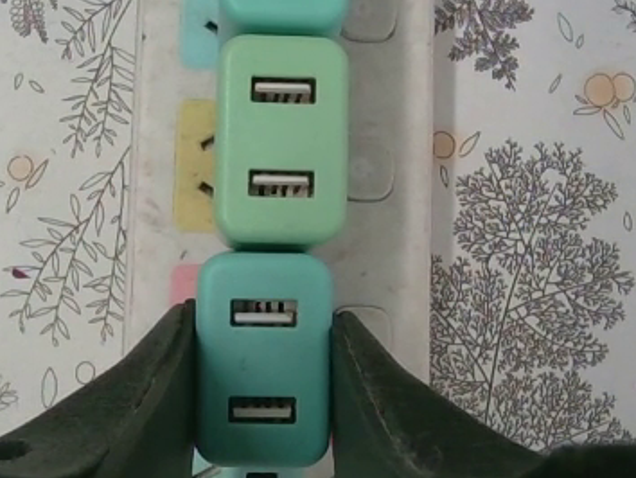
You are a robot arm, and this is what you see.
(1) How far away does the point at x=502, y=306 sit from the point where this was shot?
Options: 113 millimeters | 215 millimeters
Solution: 215 millimeters
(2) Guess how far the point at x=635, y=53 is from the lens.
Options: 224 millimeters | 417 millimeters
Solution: 224 millimeters
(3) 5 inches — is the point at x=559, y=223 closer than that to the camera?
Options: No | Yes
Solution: No
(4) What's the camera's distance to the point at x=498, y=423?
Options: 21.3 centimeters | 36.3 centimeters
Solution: 21.3 centimeters
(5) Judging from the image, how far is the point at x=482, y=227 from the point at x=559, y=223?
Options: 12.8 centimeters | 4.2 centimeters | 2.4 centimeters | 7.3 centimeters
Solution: 2.4 centimeters
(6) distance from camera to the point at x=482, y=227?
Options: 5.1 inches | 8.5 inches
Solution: 8.5 inches
